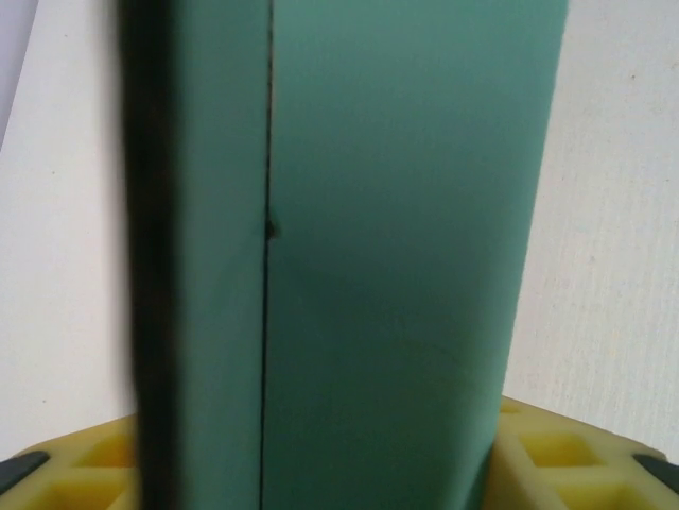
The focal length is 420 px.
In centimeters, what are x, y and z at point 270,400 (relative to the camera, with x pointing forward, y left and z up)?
(6.4, 1.0, -2.2)

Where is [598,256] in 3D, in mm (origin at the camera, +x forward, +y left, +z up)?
(172, -110, -1)

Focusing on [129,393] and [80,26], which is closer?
[129,393]

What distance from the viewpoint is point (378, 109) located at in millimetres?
56

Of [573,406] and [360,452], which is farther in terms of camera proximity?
[573,406]

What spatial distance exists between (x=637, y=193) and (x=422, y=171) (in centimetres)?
15.8

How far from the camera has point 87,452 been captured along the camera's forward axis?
0.066 m

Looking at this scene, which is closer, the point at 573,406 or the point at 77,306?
the point at 573,406

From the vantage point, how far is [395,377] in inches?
2.46

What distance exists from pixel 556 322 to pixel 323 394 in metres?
0.148

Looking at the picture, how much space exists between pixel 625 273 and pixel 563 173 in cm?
4.9

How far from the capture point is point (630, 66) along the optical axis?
0.176 m

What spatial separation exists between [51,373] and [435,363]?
379 millimetres

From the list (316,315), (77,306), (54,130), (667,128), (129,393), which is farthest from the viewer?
(54,130)

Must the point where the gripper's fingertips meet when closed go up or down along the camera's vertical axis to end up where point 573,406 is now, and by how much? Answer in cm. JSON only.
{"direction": "down", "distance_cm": 2.7}

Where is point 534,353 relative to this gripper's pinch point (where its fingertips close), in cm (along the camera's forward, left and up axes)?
(8.5, -8.4, -0.8)

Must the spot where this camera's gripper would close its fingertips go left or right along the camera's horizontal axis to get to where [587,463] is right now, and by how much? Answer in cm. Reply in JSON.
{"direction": "right", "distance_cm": 3.8}

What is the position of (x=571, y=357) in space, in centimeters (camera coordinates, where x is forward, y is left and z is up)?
(17.1, -9.8, -4.2)

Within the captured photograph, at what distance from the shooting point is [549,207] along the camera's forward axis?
0.183 metres

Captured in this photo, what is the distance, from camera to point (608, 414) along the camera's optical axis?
0.163m

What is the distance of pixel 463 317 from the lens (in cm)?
6.0

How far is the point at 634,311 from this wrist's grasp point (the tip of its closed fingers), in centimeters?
13.7

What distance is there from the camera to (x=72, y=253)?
13.62 inches

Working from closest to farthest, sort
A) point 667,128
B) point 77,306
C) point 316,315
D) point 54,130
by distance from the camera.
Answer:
point 316,315, point 667,128, point 77,306, point 54,130

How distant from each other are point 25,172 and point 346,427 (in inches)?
18.38

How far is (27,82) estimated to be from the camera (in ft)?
1.399

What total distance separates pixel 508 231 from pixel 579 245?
14.2 centimetres
